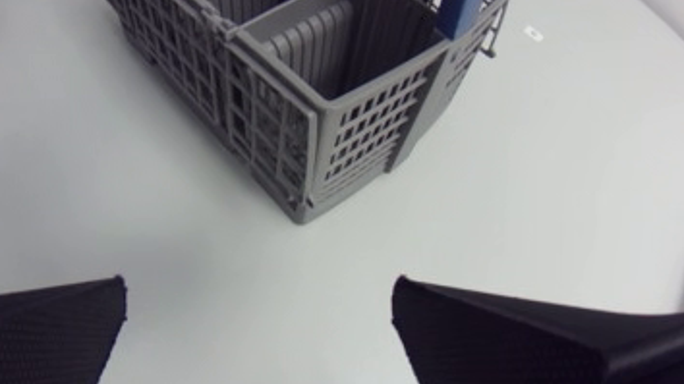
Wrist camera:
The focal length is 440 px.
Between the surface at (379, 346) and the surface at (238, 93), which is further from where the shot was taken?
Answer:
The surface at (379, 346), it's more distant.
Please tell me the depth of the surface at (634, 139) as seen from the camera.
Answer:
Approximately 33 cm.
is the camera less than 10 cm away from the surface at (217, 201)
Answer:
No
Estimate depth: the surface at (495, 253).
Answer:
Around 26 cm.
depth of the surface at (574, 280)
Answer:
About 26 cm.
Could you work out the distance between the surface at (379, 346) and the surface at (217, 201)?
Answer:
I get 12 cm.
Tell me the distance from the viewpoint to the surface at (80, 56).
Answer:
That's 28 cm.
